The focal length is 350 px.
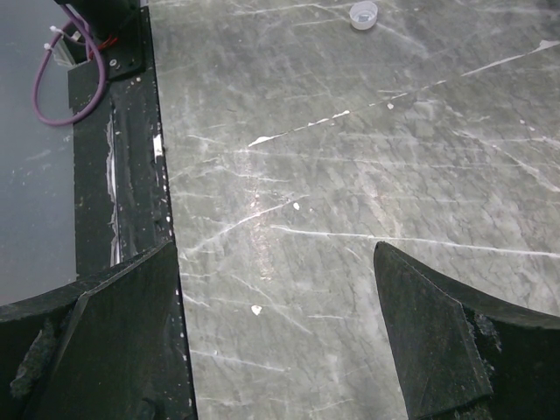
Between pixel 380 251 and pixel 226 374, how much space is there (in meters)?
0.235

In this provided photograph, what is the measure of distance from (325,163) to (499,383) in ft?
0.987

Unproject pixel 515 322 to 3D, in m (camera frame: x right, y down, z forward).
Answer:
(0.042, 0.021, 0.062)

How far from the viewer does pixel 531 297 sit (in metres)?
0.275

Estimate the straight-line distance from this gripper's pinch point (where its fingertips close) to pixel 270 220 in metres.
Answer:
0.197

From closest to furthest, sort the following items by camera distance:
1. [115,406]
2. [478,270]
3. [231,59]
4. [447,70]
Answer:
[115,406] < [478,270] < [447,70] < [231,59]

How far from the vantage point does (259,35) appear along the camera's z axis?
424 mm

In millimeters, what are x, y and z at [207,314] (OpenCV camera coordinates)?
(-76, 102, 331)

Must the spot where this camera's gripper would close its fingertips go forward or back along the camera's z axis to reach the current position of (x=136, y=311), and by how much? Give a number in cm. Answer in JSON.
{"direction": "back", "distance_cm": 3.9}

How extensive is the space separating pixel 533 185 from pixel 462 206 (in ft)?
0.206

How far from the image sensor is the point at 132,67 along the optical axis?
442 millimetres

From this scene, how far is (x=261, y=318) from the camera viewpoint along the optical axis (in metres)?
0.318

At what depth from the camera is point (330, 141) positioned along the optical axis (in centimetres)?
35.8

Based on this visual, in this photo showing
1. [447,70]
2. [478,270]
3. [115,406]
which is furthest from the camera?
[447,70]

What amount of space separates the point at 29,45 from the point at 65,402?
0.625 m

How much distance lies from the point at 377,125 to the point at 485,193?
4.73 inches

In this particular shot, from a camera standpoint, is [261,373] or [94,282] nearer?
[94,282]

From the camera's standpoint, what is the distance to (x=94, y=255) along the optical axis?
37.4cm

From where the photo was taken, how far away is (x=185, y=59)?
0.440 m

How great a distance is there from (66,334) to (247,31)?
0.433 meters

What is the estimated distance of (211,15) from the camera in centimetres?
45.4

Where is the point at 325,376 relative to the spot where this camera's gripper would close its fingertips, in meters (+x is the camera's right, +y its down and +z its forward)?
(0.038, 0.125, 0.142)

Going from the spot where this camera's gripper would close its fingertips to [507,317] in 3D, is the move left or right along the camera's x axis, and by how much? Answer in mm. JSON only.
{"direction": "right", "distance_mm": 49}

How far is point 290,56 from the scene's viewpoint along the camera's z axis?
0.403m

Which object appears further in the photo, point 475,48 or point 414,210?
point 475,48

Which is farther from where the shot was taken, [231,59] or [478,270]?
[231,59]

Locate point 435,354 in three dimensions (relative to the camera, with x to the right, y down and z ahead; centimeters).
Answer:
(3.7, 3.7, 8.5)
